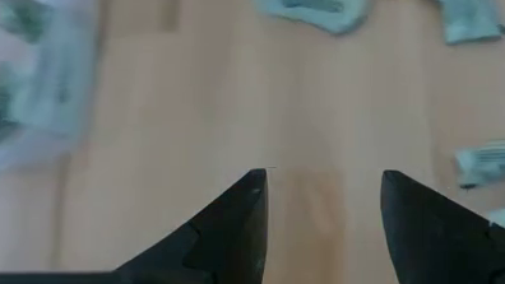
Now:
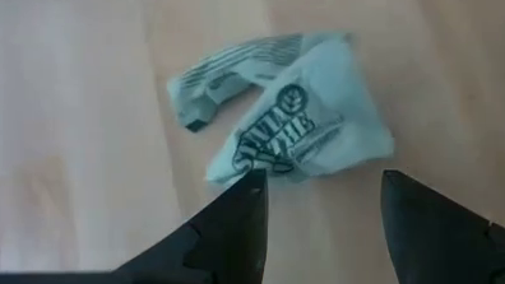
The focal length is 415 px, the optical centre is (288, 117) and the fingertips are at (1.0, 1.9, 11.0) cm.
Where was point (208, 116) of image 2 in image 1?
[481, 183]
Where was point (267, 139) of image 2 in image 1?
out of view
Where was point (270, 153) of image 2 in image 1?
out of view
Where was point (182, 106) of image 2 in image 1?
[473, 173]
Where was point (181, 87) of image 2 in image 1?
[477, 160]
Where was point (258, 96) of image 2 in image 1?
out of view
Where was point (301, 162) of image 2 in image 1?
out of view
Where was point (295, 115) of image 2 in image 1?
out of view
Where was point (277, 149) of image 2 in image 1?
out of view
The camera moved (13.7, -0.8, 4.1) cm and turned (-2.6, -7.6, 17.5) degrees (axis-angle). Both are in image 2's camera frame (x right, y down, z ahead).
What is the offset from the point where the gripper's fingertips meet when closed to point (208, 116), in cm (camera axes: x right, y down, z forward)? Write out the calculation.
In image 1: (481, 183)
Lens distortion: small
Without the rotation = (481, 183) rotated by (2.6, 7.6, -17.5) degrees = (561, 94)
Disparity in x = 561 - 208 = 353 px
Pixels from centre = 561 - 288 = 273 px
Depth = (focal length * move right - pixels from centre * move ahead) / disparity = (415 * 13.7 - 273 * 4.1) / 353 = (5685.5 - 1119.3) / 353 = 4566.2 / 353 = 12.9 cm
Right of the camera = (x - centre x) * depth / focal length = (208 - 288) * 12.9 / 415 = -2.5 cm
Down from the camera = (y - centre y) * depth / focal length = (116 - 117) * 12.9 / 415 = 0.0 cm
From the fingertips = (right, down, depth) - fingertips = (-2.5, 0.0, 12.9) - (1.0, 1.9, 11.0) = (-3.5, -1.9, 1.9) cm
Would closing now pinch that exact spot? no
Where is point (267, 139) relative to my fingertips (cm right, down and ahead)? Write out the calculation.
In image 1: out of view, so can't triangulate
Estimated depth ~ 11.0 cm
Right of the camera = (x - centre x) * depth / focal length = (267 - 288) * 11.0 / 415 = -0.6 cm
Down from the camera = (y - centre y) * depth / focal length = (139 - 117) * 11.0 / 415 = 0.6 cm
From the fingertips = (right, down, depth) - fingertips = (-0.6, 0.6, 11.0) - (1.0, 1.9, 11.0) = (-1.6, -1.3, 0.0) cm
Would closing now pinch that exact spot? maybe
